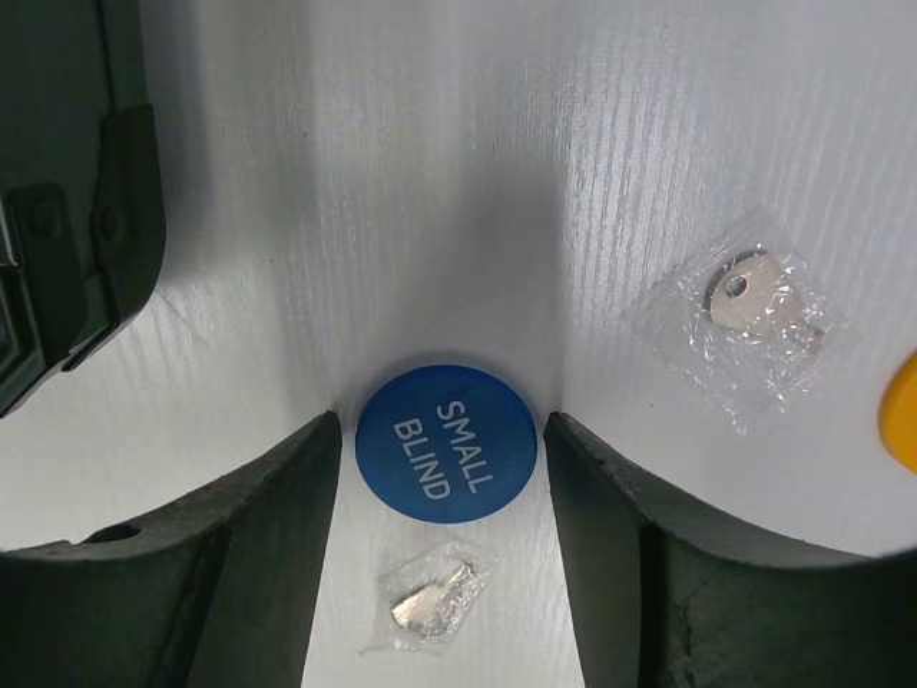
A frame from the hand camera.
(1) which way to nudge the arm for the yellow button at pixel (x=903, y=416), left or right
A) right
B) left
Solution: A)
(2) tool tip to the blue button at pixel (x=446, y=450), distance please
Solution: 0.7 cm
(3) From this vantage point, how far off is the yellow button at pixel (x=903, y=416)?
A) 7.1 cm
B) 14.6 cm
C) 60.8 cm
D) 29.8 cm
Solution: B)
